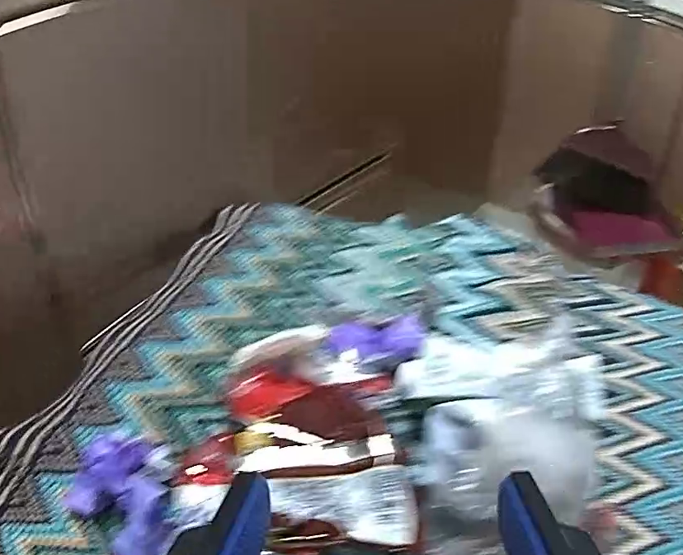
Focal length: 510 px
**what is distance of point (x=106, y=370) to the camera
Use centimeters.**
It's 36.3 centimeters away.

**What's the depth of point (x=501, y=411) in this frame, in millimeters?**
Roughly 264 millimeters.

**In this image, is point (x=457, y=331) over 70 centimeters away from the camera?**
no

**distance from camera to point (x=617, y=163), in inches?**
It's 36.2 inches away.

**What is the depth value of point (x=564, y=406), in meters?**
Close to 0.271 meters.

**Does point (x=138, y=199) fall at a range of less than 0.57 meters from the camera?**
yes

